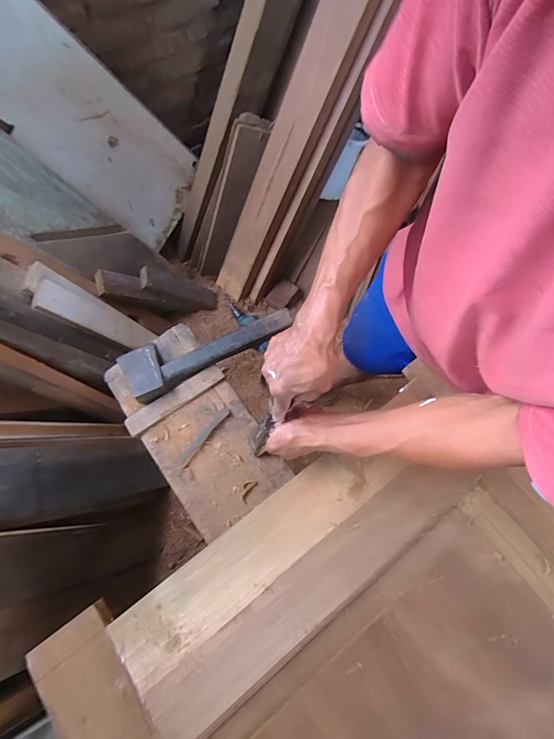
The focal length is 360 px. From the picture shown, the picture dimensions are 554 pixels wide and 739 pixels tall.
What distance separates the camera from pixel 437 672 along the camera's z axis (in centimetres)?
50.5

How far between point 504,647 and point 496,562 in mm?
109

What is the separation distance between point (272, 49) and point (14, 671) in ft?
4.93

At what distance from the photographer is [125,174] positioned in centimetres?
110.9

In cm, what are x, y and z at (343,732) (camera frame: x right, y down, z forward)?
(8.8, 48.0, 48.3)

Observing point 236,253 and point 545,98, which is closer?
point 545,98

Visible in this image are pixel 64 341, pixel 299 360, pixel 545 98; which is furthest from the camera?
pixel 64 341

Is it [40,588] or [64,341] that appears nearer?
[40,588]

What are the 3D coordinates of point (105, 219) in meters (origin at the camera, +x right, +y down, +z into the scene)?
(-0.471, -0.411, 1.000)

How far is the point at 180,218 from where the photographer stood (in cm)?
132.3

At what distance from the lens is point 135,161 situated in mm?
1112

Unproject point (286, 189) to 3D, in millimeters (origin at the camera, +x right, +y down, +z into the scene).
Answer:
(28, -542, 1097)

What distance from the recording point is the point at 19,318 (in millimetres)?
788

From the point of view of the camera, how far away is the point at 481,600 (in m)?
0.54

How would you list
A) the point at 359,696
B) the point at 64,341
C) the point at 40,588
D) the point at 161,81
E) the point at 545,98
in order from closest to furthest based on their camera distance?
the point at 545,98 < the point at 359,696 < the point at 40,588 < the point at 64,341 < the point at 161,81

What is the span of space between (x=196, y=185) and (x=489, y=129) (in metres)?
1.23

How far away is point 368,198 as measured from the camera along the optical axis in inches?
15.09

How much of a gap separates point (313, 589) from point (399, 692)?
16.8 cm

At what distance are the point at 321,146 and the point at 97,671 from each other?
4.009ft

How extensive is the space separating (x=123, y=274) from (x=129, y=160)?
341 millimetres

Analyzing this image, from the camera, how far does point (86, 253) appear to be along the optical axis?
1.01 m

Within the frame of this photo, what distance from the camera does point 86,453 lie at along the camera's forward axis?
0.88 meters

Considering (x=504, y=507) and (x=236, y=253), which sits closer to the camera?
(x=504, y=507)
